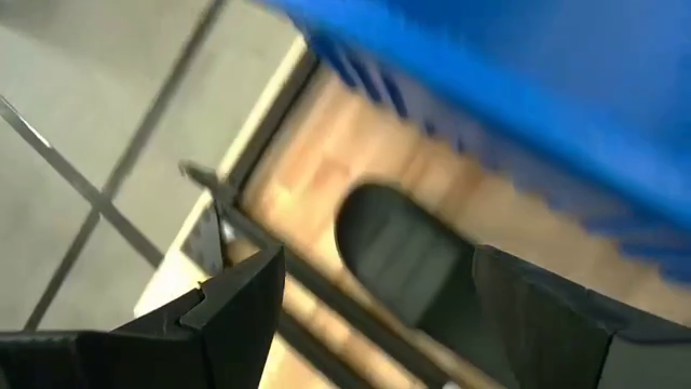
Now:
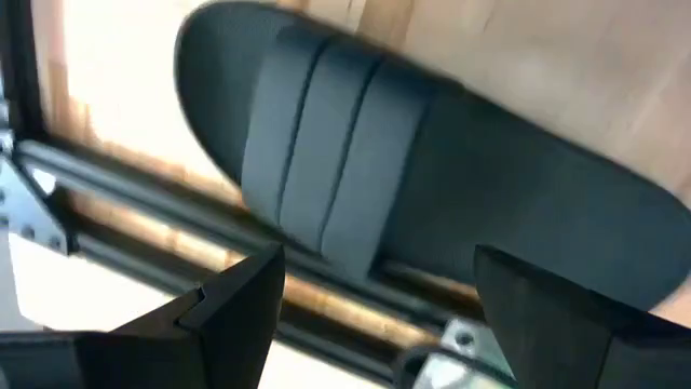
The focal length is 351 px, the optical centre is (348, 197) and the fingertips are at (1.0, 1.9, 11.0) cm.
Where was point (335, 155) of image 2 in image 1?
[405, 274]
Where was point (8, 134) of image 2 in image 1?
[224, 200]
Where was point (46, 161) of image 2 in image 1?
[239, 223]
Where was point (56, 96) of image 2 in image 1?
[256, 192]
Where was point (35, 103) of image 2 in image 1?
[243, 191]
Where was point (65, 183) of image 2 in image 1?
[239, 237]
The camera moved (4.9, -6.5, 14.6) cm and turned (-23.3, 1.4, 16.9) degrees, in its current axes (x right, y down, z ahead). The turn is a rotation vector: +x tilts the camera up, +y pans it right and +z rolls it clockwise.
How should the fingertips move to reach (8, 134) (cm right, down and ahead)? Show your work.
In image 1: (224, 200)
Lens distortion: small
With the camera's turn undone = (224, 200) rotated by (23.3, -1.4, -16.9) degrees = (191, 93)
Parallax in x = 191 - 8 = 183 px
Pixels from centre = 191 - 348 = -157 px
Depth = (focal length · move right - pixels from centre · move ahead) / parallax = (351 · 4.9 - (-157) · 14.6) / 183 = (1719.9 - (-2292.2)) / 183 = 4012.1 / 183 = 21.9 cm
Right of the camera ≈ -21.5 cm
Down from the camera ≈ -4.0 cm
From the fingertips = (right, down, depth) - fingertips = (-21.5, -4.0, 21.9) - (1.0, 1.9, 11.0) = (-22.5, -5.9, 10.9) cm
Between the fingers? no
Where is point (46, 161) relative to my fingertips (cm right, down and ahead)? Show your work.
In image 1: (239, 223)
Lens distortion: small
With the camera's turn undone = (239, 223) rotated by (23.3, -1.4, -16.9) degrees = (217, 112)
Parallax in x = 217 - 46 = 171 px
Pixels from centre = 217 - 348 = -131 px
Depth = (focal length · move right - pixels from centre · move ahead) / parallax = (351 · 4.9 - (-131) · 14.6) / 171 = (1719.9 - (-1912.6)) / 171 = 3632.5 / 171 = 21.2 cm
Right of the camera ≈ -18.5 cm
Down from the camera ≈ -2.2 cm
From the fingertips = (right, down, depth) - fingertips = (-18.5, -2.2, 21.2) - (1.0, 1.9, 11.0) = (-19.5, -4.1, 10.2) cm
Between the fingers? no
